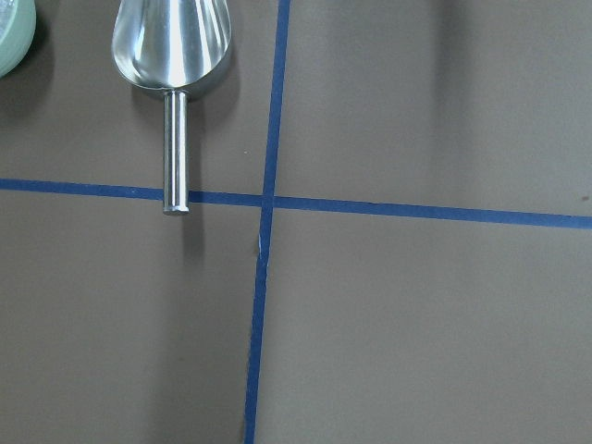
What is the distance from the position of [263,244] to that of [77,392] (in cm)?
20.3

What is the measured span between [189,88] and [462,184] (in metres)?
0.23

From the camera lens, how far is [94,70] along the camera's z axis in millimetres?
385

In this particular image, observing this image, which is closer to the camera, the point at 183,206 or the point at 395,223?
the point at 183,206

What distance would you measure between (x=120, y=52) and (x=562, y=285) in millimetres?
405

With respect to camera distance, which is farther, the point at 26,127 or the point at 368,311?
the point at 26,127

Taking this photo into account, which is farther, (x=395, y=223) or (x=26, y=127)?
(x=26, y=127)

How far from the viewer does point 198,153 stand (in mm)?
373

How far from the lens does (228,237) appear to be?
1.202 feet

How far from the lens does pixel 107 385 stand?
0.36m

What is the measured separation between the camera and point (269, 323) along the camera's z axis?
1.178ft

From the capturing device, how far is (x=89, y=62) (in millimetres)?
386

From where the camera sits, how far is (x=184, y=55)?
0.36 meters

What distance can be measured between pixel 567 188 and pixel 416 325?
0.551 ft

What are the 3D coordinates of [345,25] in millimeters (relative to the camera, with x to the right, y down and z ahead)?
(42, -170, 373)

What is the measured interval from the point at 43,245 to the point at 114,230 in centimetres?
6.6

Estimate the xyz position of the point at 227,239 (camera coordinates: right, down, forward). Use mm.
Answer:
(-60, 16, 366)

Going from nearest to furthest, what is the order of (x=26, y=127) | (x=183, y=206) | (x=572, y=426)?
(x=183, y=206)
(x=572, y=426)
(x=26, y=127)

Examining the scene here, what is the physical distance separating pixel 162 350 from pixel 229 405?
0.07 m

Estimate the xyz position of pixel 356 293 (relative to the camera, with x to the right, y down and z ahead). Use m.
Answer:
(0.049, 0.061, 0.356)

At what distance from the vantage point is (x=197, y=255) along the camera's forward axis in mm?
367

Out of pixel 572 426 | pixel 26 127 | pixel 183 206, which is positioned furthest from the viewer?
pixel 26 127

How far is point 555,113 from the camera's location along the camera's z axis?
14.04 inches
